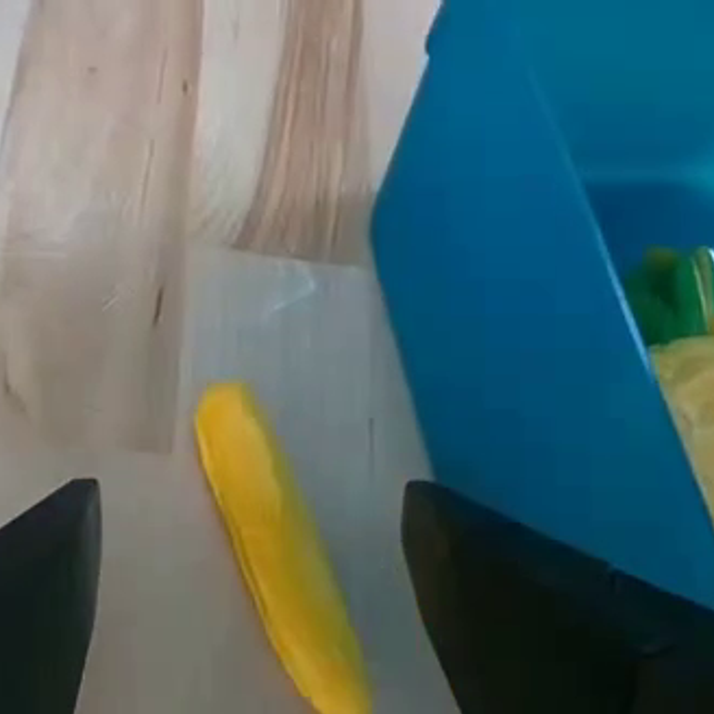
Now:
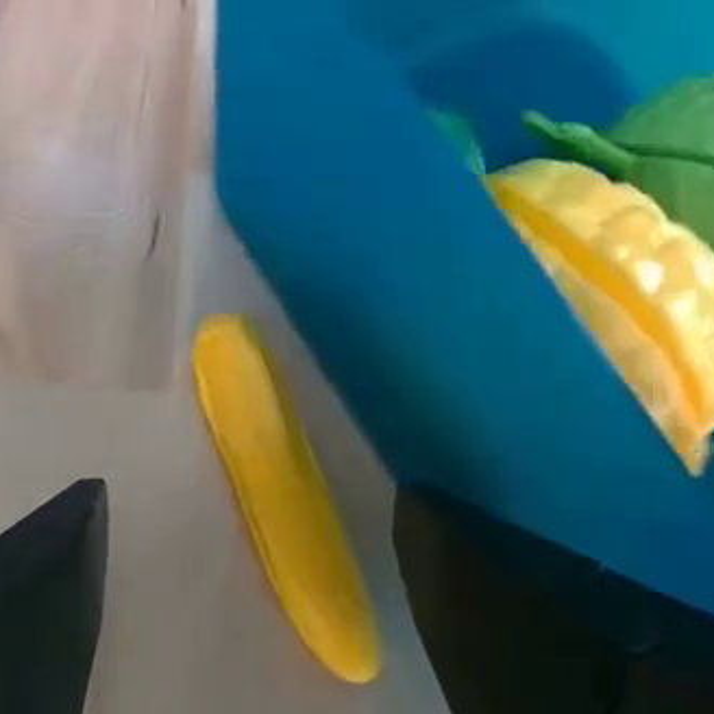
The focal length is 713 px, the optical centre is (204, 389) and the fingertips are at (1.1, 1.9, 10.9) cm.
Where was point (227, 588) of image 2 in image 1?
[224, 643]
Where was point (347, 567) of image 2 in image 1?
[340, 624]
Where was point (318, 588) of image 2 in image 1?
[313, 642]
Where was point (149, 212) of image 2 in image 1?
[153, 285]
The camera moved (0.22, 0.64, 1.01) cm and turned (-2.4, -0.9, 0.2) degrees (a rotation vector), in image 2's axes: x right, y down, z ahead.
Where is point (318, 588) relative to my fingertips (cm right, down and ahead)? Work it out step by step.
Match in image 1: (313, 642)
Lens distortion: small
Corrected for the turn = (313, 642) rotated by (2.4, 0.9, -0.2) degrees = (324, 609)
Parallax in y = 609 - 588 = 21 px
Pixels from centre = 609 - 389 = 220 px
Depth = (focal length * move down - pixels from centre * move ahead) / parallax = (713 * 0.64 - 220 * 1.01) / 21 = (456.32 - 222.2) / 21 = 234.12 / 21 = 11.1 cm
Right of the camera = (x - centre x) * depth / focal length = (318 - 204) * 11.1 / 713 = 1.8 cm
Down from the camera = (y - centre y) * depth / focal length = (588 - 389) * 11.1 / 713 = 3.1 cm
From the fingertips = (right, down, depth) - fingertips = (1.8, 3.1, 11.1) - (1.1, 1.9, 10.9) = (0.7, 1.2, 0.2) cm
Between the fingers? maybe
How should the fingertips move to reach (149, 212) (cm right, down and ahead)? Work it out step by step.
Match in image 1: (153, 285)
Lens distortion: small
Corrected for the turn = (153, 285) rotated by (2.4, 0.9, -0.2) degrees = (164, 255)
Parallax in y = 255 - 212 = 43 px
Pixels from centre = 255 - 389 = -134 px
Depth = (focal length * move down - pixels from centre * move ahead) / parallax = (713 * 0.64 - (-134) * 1.01) / 43 = (456.32 - (-135.34)) / 43 = 591.66 / 43 = 13.8 cm
Right of the camera = (x - centre x) * depth / focal length = (149 - 204) * 13.8 / 713 = -1.1 cm
Down from the camera = (y - centre y) * depth / focal length = (212 - 389) * 13.8 / 713 = -3.4 cm
From the fingertips = (right, down, depth) - fingertips = (-1.1, -3.4, 13.8) - (1.1, 1.9, 10.9) = (-2.2, -5.3, 2.9) cm
Between the fingers? no
